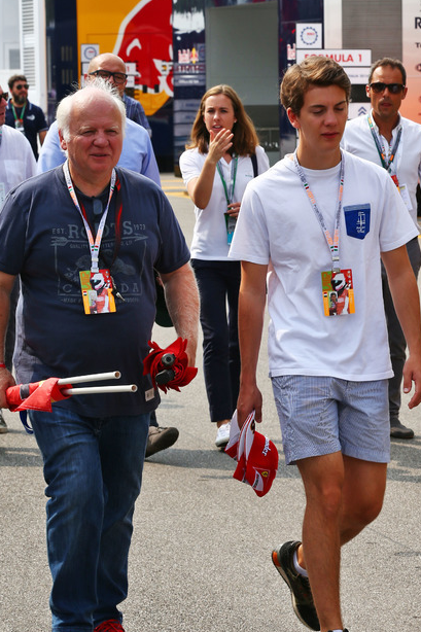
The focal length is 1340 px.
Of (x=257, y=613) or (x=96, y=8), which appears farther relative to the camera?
(x=96, y=8)

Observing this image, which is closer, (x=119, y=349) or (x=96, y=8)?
(x=119, y=349)

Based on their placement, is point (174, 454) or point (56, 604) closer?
point (56, 604)

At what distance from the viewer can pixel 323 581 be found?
430 cm

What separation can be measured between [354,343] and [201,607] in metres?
1.27

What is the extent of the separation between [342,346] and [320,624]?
0.91 metres

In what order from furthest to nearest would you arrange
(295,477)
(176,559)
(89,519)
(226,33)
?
(226,33) > (295,477) > (176,559) > (89,519)

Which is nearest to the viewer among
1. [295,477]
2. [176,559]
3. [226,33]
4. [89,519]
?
[89,519]

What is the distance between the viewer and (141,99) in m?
30.7

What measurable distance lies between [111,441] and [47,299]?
1.74 ft

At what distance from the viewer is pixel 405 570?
5494mm

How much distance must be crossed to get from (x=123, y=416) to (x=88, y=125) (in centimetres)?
96

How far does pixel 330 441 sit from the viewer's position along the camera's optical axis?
173 inches

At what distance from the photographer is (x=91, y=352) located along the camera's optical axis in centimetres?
437

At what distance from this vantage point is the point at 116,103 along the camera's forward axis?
447 centimetres

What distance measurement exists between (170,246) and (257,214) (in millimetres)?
322

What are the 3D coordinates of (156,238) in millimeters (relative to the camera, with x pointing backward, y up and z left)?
(-4543, 263, 181)

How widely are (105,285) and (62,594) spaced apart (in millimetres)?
1015

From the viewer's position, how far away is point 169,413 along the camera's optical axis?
8.82 m

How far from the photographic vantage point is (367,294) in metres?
4.53

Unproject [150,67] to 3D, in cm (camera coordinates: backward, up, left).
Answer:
(-3072, 569, 137)

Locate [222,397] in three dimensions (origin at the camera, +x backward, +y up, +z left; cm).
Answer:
(-769, -47, -7)

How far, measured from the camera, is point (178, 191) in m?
26.3
